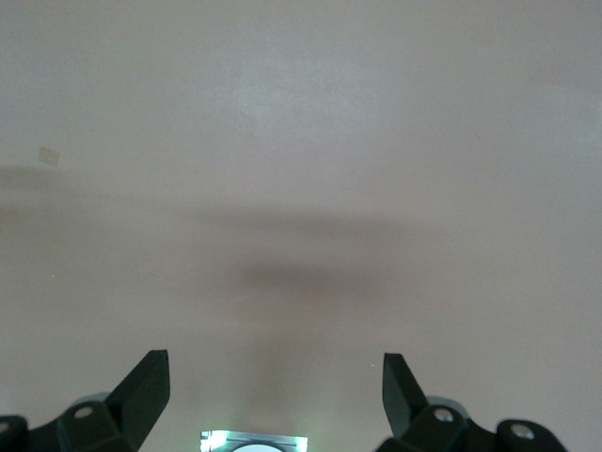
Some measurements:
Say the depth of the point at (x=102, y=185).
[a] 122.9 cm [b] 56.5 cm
b
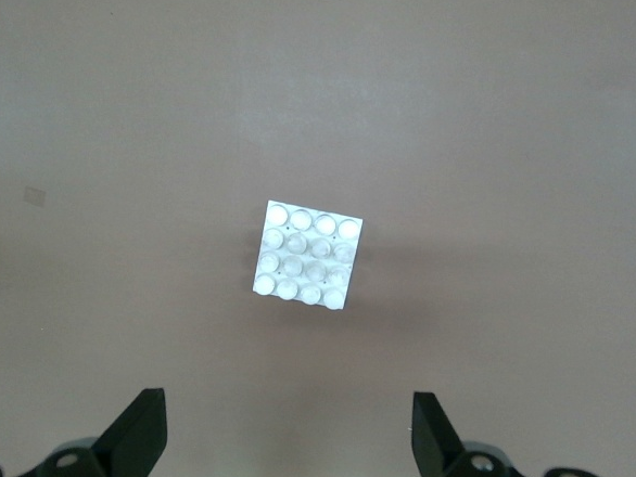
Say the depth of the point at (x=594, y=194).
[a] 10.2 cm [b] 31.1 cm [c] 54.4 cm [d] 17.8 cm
c
